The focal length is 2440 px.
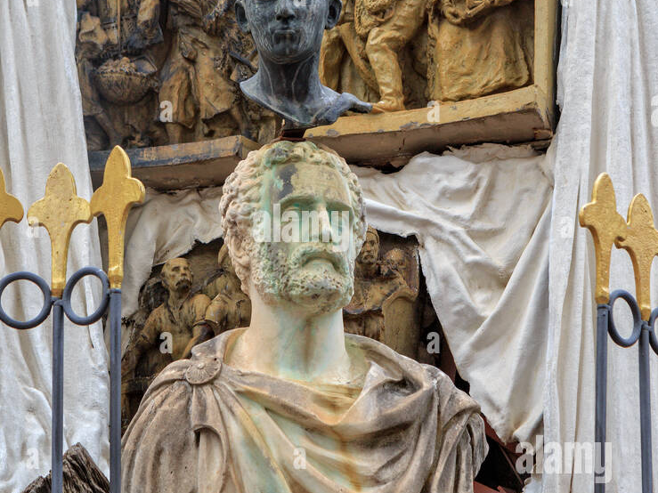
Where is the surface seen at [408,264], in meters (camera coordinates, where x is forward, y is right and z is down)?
(7.31, 0.24, 0.05)

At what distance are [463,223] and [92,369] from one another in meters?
1.20

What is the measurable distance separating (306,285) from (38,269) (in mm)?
1535

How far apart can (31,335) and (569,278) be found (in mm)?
1555

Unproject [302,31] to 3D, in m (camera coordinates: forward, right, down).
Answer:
(5.92, -0.06, -0.52)

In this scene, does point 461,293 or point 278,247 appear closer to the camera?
point 278,247

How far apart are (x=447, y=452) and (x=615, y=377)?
2.94 ft

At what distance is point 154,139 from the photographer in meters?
7.77

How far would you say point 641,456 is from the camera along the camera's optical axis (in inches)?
233

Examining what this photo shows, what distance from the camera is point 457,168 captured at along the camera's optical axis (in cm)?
745

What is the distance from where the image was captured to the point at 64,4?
7682mm

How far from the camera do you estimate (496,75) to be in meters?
7.35

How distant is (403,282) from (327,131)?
550 millimetres

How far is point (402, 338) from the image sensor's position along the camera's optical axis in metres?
7.22

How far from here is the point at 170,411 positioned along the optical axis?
5871 millimetres

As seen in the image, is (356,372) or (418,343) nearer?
(356,372)

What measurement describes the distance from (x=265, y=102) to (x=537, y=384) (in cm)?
140

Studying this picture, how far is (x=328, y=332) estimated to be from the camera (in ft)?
19.6

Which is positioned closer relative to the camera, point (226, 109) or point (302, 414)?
point (302, 414)

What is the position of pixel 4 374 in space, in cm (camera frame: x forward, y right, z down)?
(687, -92, 36)

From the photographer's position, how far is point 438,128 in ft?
24.2
